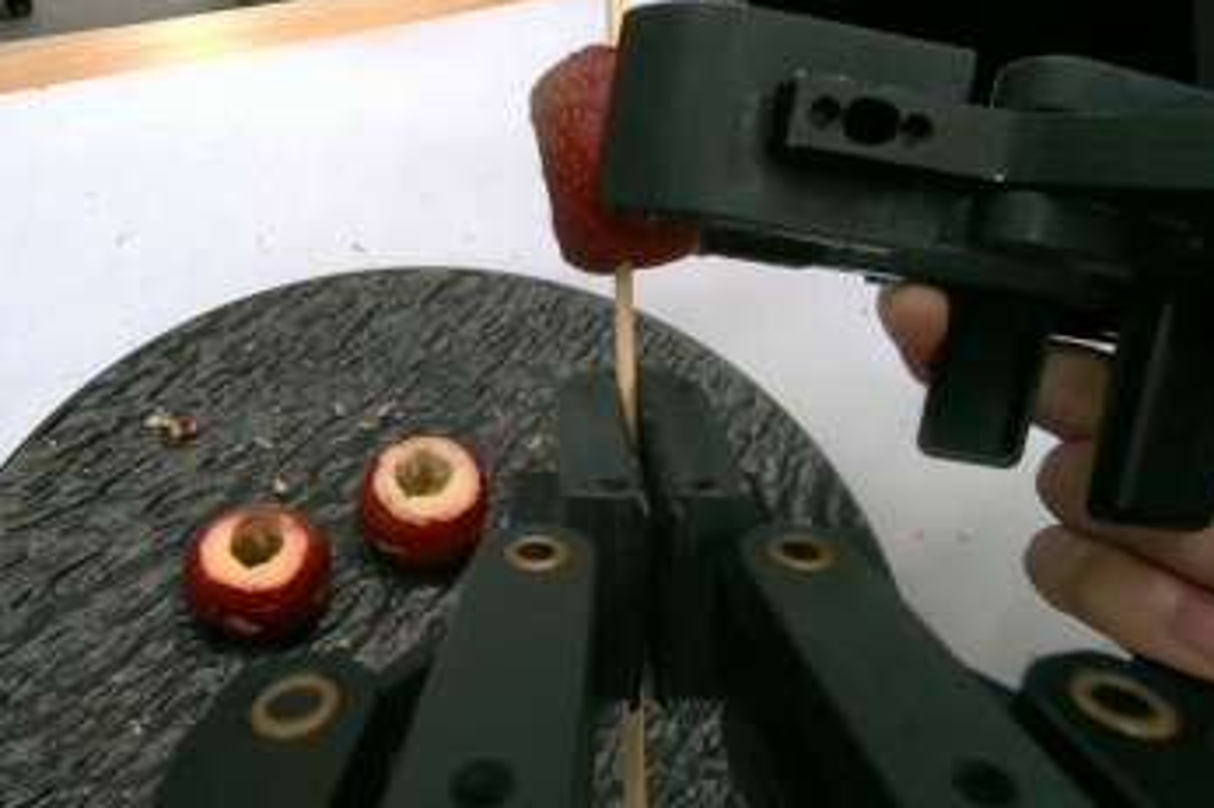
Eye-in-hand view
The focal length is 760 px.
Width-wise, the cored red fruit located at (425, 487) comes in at 3.0 centimeters.
